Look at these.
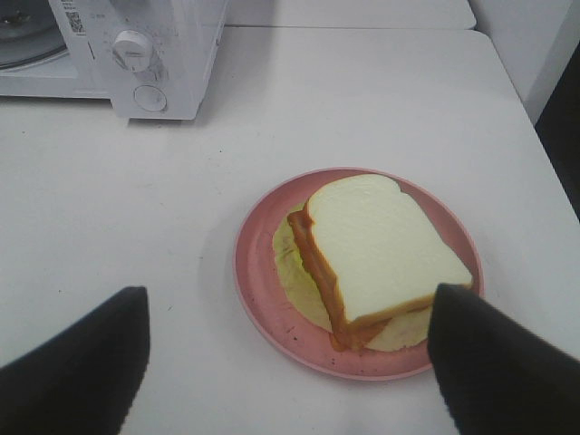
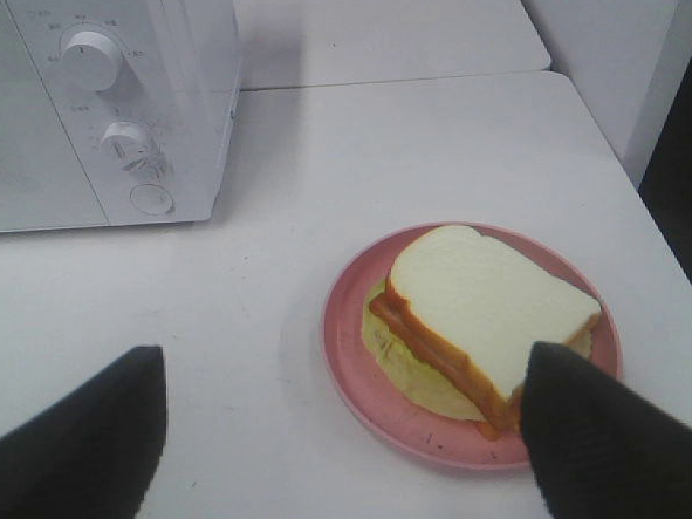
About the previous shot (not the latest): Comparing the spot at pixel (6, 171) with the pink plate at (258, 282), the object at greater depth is the spot at pixel (6, 171).
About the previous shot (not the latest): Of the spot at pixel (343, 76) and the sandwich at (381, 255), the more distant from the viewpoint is the spot at pixel (343, 76).
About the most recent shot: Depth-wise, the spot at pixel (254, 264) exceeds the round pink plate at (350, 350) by 0.075 m.
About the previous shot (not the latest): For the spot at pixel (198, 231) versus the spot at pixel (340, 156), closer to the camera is the spot at pixel (198, 231).
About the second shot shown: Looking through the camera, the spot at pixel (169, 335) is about 0.466 m away.
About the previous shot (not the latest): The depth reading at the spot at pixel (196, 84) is 0.520 m.
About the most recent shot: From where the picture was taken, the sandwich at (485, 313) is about 0.403 m away.
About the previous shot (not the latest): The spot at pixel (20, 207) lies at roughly 0.464 m from the camera.
